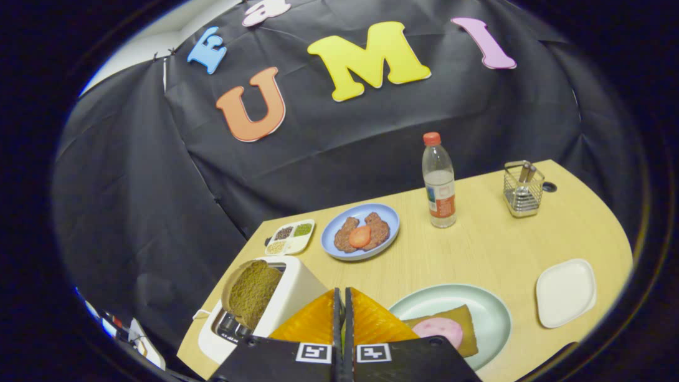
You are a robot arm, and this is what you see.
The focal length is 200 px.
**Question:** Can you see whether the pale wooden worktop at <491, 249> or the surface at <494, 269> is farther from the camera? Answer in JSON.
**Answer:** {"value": "pale wooden worktop at <491, 249>"}

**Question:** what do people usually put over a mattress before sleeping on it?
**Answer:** a fitted sheet

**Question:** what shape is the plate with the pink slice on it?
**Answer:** round

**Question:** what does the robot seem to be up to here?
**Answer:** it seems to be putting together a meal from pretend food.

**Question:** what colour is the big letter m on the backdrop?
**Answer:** bright yellow

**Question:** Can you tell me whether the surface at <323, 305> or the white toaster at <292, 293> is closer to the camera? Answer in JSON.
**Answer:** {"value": "surface at <323, 305>"}

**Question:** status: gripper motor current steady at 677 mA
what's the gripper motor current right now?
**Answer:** 677 mA

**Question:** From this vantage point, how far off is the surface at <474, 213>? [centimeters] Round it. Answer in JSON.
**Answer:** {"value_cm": 40}

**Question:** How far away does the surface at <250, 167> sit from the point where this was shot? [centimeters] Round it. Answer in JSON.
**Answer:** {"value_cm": 81}

